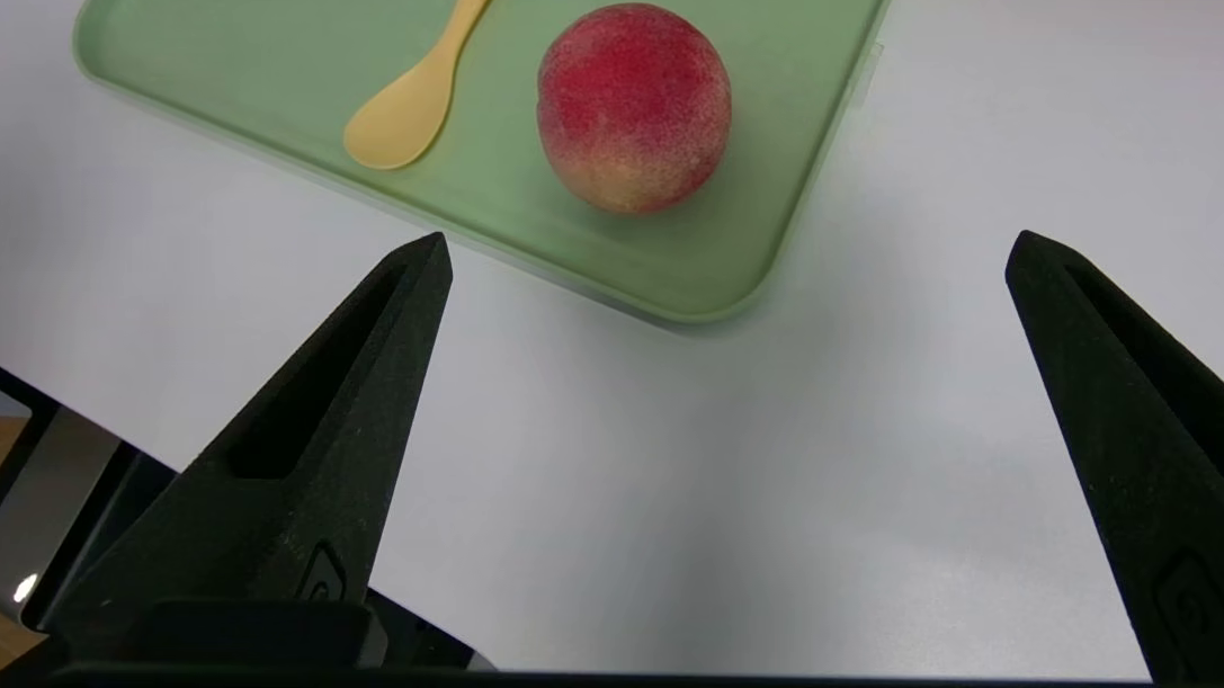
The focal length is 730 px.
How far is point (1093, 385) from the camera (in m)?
0.091
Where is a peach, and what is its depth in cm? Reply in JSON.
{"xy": [635, 92], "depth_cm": 23.9}
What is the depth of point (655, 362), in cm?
28.8
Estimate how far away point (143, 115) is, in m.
0.365
